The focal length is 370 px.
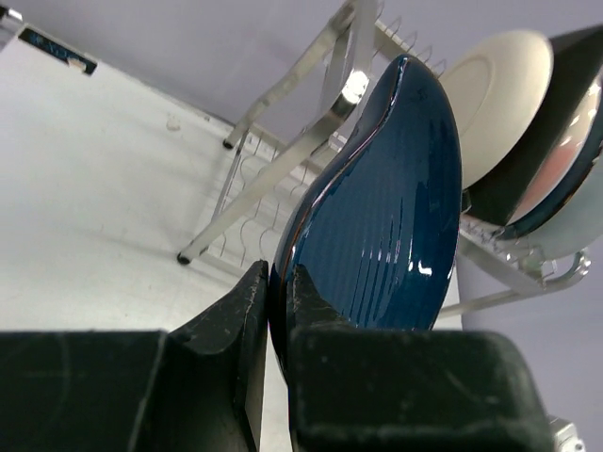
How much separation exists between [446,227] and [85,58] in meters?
0.685

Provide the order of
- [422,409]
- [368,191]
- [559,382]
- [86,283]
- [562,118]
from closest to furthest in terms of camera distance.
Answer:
[422,409] → [368,191] → [562,118] → [86,283] → [559,382]

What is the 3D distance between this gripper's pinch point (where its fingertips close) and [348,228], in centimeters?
3.5

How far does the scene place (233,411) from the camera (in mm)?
63

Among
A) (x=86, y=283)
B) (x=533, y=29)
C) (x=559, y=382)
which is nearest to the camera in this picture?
(x=86, y=283)

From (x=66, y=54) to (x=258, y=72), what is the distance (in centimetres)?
32.4

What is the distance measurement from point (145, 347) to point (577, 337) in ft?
3.259

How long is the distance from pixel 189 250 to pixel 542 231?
0.468 meters

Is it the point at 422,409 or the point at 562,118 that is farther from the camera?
the point at 562,118

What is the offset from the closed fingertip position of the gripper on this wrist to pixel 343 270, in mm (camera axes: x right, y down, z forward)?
(27, 1, 14)

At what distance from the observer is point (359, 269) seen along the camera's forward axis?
0.172 meters

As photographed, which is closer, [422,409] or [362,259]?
[422,409]

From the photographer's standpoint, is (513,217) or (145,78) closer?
(513,217)

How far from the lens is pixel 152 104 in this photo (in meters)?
0.675

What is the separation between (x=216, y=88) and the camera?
0.710 m

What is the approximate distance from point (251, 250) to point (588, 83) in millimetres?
520

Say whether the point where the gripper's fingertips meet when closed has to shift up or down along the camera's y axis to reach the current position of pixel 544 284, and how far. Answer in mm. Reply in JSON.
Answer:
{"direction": "down", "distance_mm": 54}

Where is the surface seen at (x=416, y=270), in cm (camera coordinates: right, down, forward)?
(6.6, 2.2, 20.1)

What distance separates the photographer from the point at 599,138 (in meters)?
0.353

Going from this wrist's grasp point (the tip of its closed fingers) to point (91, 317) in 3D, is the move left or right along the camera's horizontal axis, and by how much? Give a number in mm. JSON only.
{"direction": "left", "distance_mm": 270}

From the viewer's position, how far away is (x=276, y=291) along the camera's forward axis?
0.126 metres

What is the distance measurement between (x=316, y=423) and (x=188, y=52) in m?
0.718

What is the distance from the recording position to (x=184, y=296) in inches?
22.83

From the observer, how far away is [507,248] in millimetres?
442

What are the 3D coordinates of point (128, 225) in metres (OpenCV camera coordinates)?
(-0.257, -0.006, 0.571)

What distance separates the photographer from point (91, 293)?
1.668 ft

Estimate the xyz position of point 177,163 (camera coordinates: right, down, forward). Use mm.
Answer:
(-209, -119, 660)
